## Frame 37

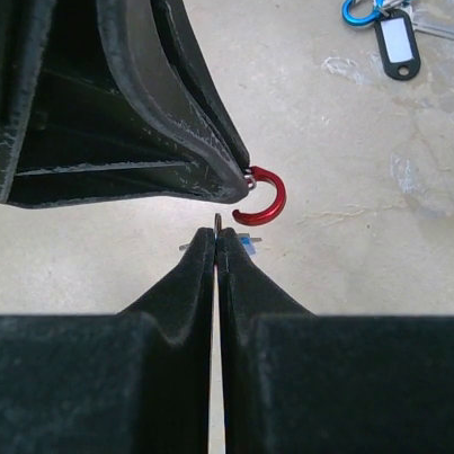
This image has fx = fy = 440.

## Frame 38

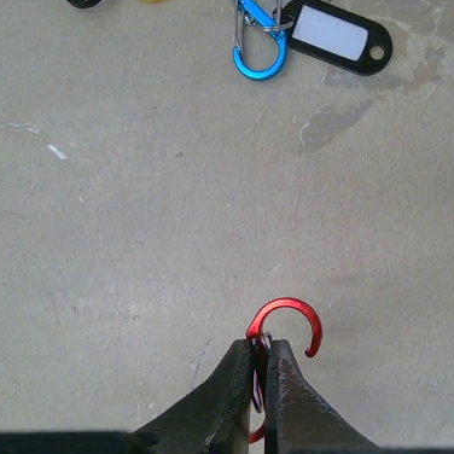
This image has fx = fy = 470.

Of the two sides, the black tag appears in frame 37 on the right.
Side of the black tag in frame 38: right.
